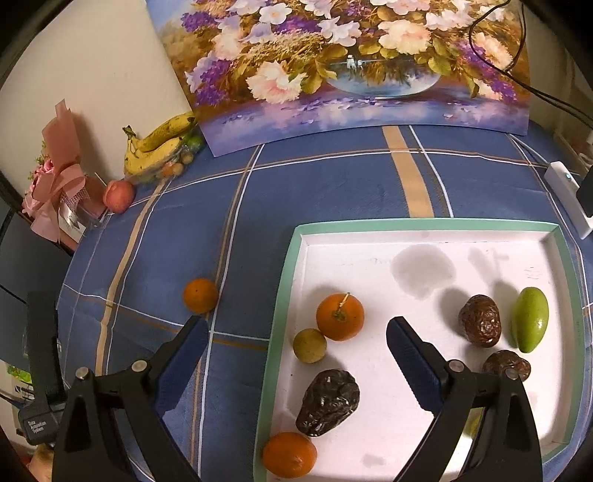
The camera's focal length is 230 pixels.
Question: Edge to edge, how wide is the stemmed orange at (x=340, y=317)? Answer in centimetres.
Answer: Approx. 3.5 cm

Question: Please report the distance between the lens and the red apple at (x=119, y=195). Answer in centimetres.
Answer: Approx. 37.8 cm

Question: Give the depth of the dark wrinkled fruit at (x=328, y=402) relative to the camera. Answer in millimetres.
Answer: Approx. 121 mm

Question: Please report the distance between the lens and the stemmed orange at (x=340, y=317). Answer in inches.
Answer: Approx. 5.8 in

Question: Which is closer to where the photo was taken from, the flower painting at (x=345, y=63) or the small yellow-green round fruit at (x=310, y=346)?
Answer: The small yellow-green round fruit

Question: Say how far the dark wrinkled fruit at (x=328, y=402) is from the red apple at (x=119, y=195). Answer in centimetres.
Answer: Approx. 53.3 cm

